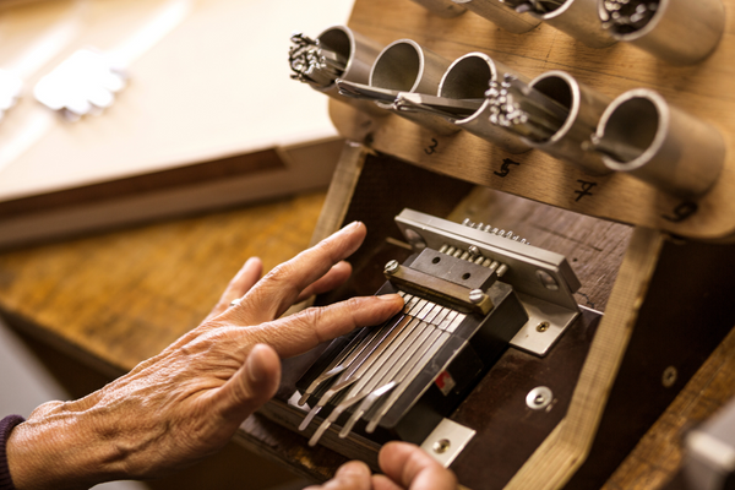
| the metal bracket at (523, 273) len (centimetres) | 11.4 |
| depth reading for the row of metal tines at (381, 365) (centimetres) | 50.7 |
